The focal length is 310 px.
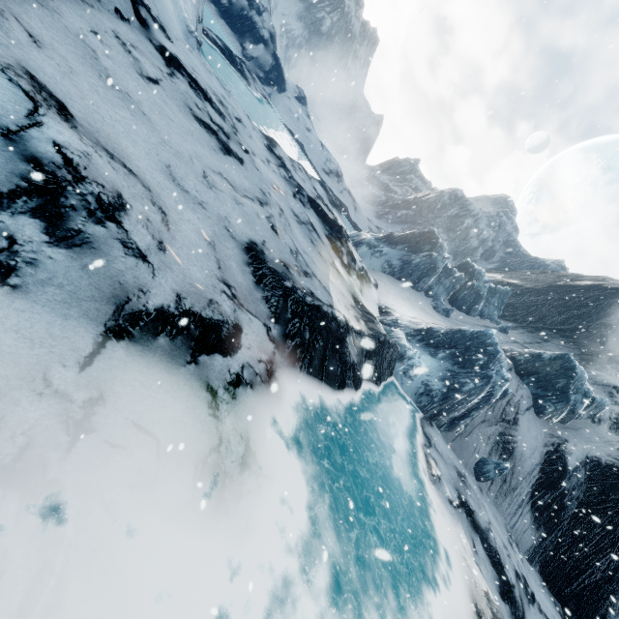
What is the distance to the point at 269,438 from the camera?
19.7ft

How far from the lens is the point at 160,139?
8.17 m

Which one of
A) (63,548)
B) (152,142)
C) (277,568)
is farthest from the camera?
(152,142)

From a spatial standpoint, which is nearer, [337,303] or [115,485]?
[115,485]

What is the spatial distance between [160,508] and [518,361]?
1092 inches

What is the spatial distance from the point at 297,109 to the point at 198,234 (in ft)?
162

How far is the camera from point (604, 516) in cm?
2003

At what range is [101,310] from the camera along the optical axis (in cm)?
423

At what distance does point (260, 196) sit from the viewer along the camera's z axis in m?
12.9

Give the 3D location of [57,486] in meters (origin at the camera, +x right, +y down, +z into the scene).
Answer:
(-2.53, 1.78, 3.11)

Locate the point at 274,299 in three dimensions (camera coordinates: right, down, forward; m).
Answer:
(-0.96, -0.28, 8.39)

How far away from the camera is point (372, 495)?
8656 millimetres

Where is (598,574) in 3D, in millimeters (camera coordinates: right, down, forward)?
(17898, 16459, 19188)

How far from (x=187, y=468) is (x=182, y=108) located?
11237mm

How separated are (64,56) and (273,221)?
6.88 meters

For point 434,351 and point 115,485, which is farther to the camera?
point 434,351

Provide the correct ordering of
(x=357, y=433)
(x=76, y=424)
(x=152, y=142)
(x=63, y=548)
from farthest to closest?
(x=357, y=433)
(x=152, y=142)
(x=76, y=424)
(x=63, y=548)

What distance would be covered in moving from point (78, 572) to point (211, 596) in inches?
65.3

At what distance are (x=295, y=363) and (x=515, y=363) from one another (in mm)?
23532

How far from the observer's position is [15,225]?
12.5ft

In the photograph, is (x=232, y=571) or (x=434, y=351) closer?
(x=232, y=571)

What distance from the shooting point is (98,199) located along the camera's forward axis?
487 cm

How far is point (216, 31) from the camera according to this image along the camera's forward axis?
58625 mm
